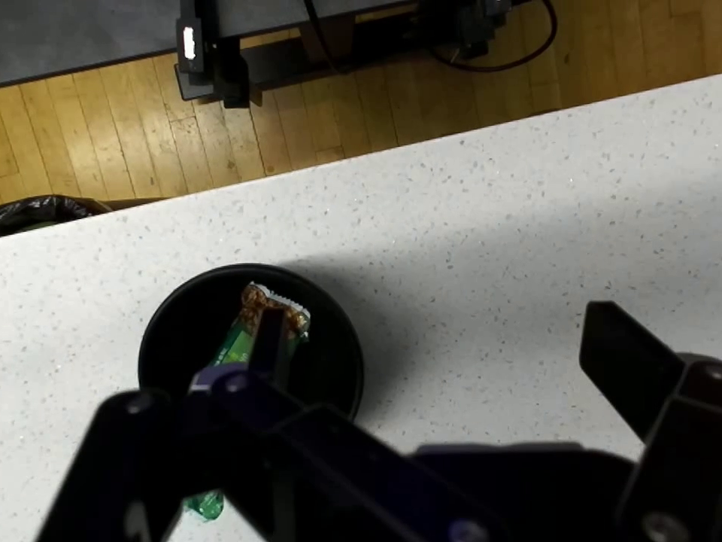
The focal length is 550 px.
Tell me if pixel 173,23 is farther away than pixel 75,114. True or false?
False
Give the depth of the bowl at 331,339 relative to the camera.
Approximately 310 millimetres
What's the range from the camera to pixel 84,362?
Approximately 351 millimetres
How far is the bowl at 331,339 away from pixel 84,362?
Approximately 170 millimetres
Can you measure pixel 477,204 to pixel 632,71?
Approximately 954 millimetres
